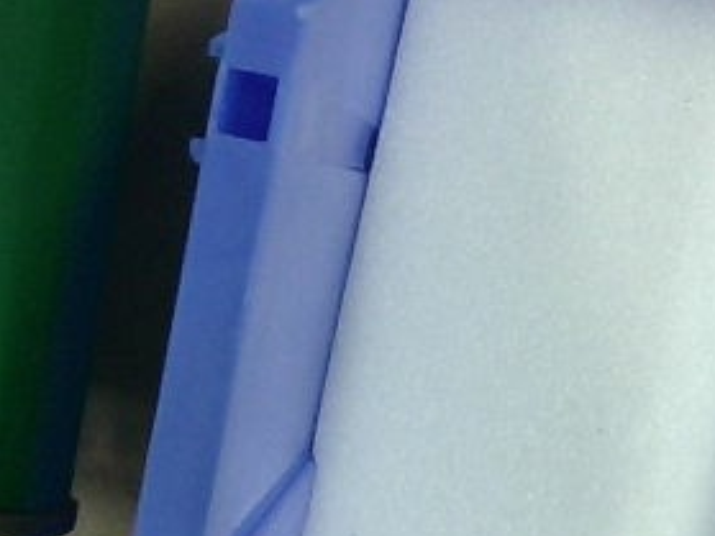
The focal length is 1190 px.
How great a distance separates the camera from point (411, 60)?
292 mm

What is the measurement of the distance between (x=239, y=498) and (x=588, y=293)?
112mm

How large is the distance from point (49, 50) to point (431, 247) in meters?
0.097

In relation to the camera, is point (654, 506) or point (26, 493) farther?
point (654, 506)

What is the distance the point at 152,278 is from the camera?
13.06 inches

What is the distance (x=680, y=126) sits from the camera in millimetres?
286

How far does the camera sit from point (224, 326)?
0.189 m

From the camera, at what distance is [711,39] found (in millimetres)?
285

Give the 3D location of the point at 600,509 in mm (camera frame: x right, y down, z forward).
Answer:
(61, 61, 293)

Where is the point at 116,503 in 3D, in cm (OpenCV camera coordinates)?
(-6.8, 6.6, 33.7)

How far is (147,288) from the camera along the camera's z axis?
1.090 ft

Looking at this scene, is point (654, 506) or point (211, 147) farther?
point (654, 506)

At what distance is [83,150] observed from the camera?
265 millimetres

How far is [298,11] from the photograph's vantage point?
187 mm

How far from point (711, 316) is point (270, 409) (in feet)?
0.384

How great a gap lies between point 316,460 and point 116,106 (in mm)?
98

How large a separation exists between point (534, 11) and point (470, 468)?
0.112 meters

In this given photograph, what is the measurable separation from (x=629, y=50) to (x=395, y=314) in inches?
3.34

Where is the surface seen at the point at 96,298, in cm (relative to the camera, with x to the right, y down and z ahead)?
(-5.8, 0.7, 27.4)

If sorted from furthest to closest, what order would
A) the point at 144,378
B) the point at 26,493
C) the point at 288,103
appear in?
the point at 144,378, the point at 26,493, the point at 288,103

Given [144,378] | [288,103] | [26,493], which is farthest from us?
[144,378]

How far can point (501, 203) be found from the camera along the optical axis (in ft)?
0.957

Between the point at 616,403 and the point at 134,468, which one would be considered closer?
the point at 616,403
